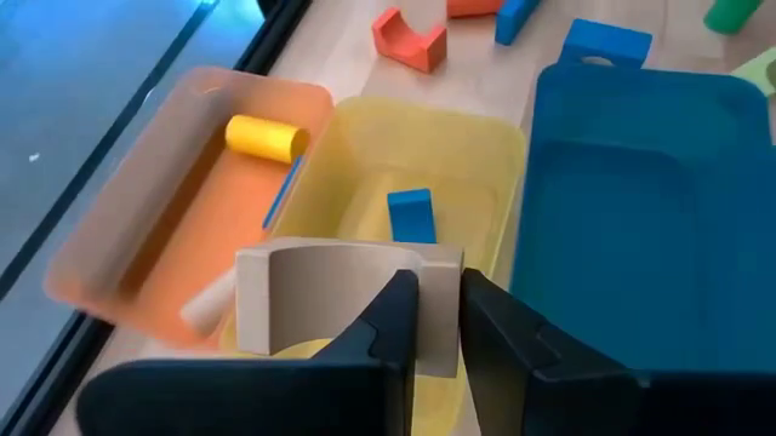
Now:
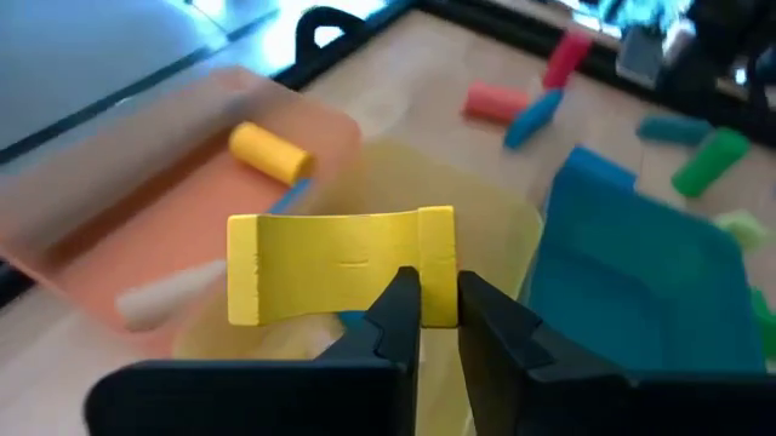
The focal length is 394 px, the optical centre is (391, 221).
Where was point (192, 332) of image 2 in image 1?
[235, 333]
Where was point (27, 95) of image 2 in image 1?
[72, 118]
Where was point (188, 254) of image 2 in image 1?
[226, 254]
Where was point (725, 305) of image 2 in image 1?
[752, 169]
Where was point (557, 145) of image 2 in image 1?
[557, 22]
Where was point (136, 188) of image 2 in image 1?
[164, 210]
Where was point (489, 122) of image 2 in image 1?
[478, 20]
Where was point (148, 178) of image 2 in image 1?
[170, 198]
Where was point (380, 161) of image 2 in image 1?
[360, 120]
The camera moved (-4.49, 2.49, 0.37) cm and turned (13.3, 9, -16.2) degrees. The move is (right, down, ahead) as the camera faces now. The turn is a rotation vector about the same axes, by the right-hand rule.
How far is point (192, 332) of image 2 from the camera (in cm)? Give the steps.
Match in image 1: (235, 333)
Lens distortion: small
Corrected for the turn = (235, 333) rotated by (-13.3, -9, 16.2) degrees = (95, 386)
Disparity in x = 95 - 192 = -97 px
Pixels from centre = 95 - 391 = -296 px
Depth = (focal length · move right - pixels from centre · move ahead) / disparity = (394 · (-4.49) - (-296) · 0.37) / (-97) = (-1769.06 - (-109.52)) / (-97) = -1659.54 / (-97) = 17.1 cm
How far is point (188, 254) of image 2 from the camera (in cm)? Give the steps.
Match in image 1: (226, 254)
Lens distortion: small
Corrected for the turn = (226, 254) rotated by (-13.3, -9, 16.2) degrees = (124, 292)
Disparity in x = 124 - 188 = -64 px
Pixels from centre = 124 - 391 = -267 px
Depth = (focal length · move right - pixels from centre · move ahead) / disparity = (394 · (-4.49) - (-267) · 0.37) / (-64) = (-1769.06 - (-98.79)) / (-64) = -1670.27 / (-64) = 26.1 cm
